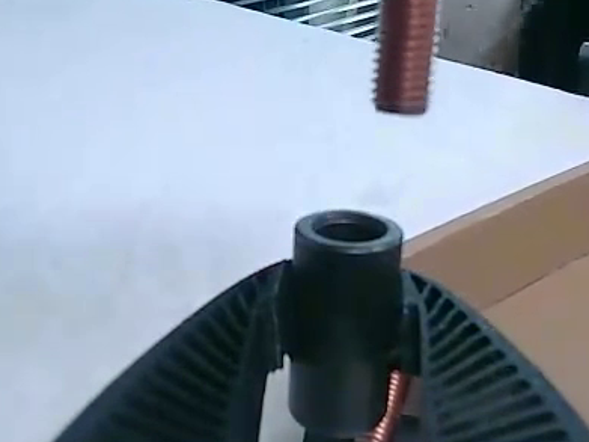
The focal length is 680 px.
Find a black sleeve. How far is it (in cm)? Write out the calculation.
Position in the image: (345, 251)
Endpoints: (341, 210), (341, 438)
Size in the image = 438 - 210 = 228 px
Real size: about 4.3 cm
Distance = focal length * real size / size in the image = 680 * 4.3 / 228 = 12.8 cm
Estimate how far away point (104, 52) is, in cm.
46.9
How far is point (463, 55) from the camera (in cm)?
121.5
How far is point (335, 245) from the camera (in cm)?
11.8
